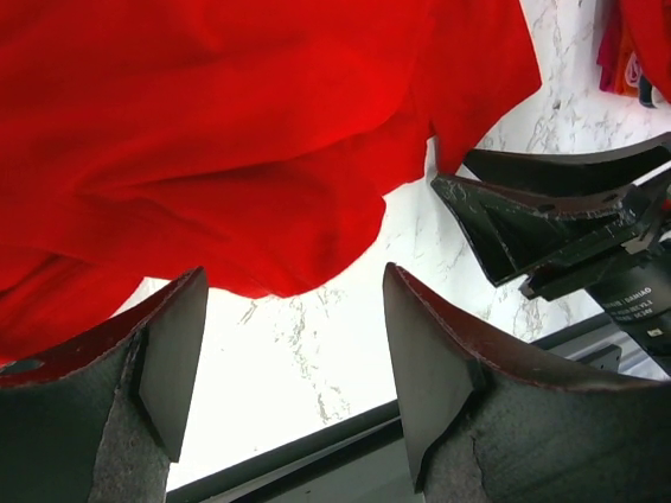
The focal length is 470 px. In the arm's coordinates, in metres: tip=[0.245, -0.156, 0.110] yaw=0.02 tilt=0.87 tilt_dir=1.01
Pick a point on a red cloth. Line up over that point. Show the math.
Red cloth: pixel (282, 90)
Where the gripper would land: (220, 243)
Offset right in the image ≈ 0.023 m
Offset up in the image ≈ 0.063 m
Image right, in the arm's axes = (cos(yaw), sin(yaw)) = (cos(0.02), sin(0.02)) = (1.000, 0.020)
Image up, in the arm's axes = (-sin(yaw), cos(yaw)) = (-0.020, 1.000)
Move = offset right × image right + offset up × image up = 0.023 × (1.000, 0.020) + 0.063 × (-0.020, 1.000) = (0.022, 0.063) m
Goal = tip + move = (0.245, -0.156) + (0.022, 0.063) = (0.267, -0.093) m
Distance to move = √(0.022² + 0.063²) = 0.067 m
Lined up before the move (within 0.02 m)? 0.067 ≥ 0.02, so no
